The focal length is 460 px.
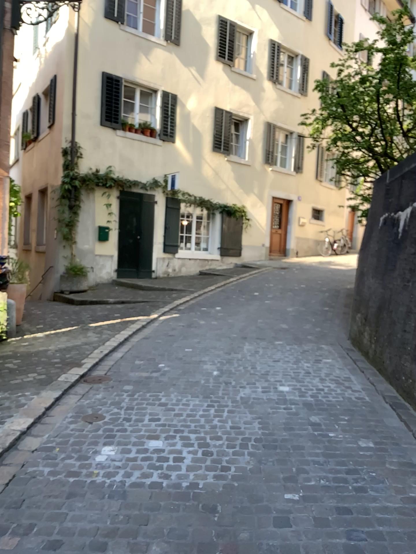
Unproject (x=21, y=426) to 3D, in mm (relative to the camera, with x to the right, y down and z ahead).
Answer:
(-1280, 1033, 3178)

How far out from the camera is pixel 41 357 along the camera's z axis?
4902 mm

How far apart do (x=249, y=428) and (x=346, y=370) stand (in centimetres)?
184

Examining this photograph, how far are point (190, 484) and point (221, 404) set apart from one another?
4.05ft

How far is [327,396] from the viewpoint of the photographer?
13.1 feet

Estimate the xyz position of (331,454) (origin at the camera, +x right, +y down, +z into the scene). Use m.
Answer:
(0.77, 1.13, 2.94)

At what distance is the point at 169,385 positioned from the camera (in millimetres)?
4246

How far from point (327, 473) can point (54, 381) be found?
2.59 m

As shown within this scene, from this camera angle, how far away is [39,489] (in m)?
2.50

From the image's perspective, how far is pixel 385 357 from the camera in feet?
15.1

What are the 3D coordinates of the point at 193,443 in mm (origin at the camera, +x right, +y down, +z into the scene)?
(-105, 1106, 3051)

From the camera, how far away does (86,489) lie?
2.50 metres

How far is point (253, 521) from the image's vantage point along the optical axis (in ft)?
7.38

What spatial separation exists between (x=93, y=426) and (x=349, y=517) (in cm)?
182

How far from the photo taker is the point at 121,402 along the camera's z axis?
3777mm

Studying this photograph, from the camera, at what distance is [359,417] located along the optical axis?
11.6 feet
